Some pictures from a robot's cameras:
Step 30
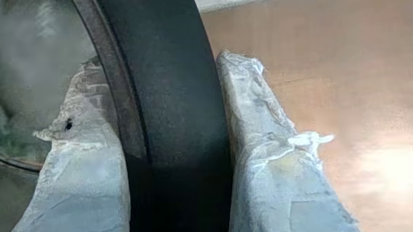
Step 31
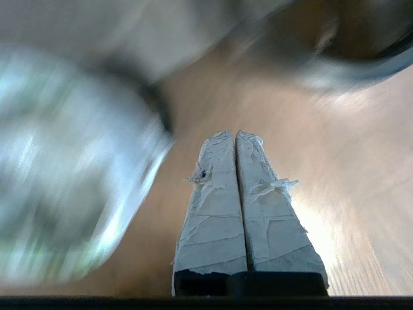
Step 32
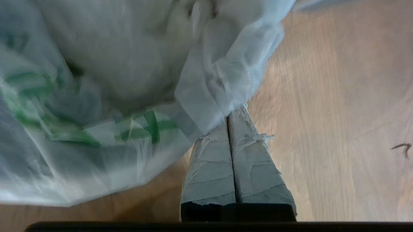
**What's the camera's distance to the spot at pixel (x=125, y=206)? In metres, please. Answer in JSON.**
{"value_m": 0.455}

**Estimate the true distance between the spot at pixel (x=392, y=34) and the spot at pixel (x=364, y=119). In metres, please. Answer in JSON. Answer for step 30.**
{"value_m": 0.114}

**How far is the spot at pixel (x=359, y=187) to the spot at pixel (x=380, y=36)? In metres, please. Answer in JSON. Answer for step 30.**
{"value_m": 0.213}

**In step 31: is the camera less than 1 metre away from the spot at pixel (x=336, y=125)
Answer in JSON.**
{"value": true}

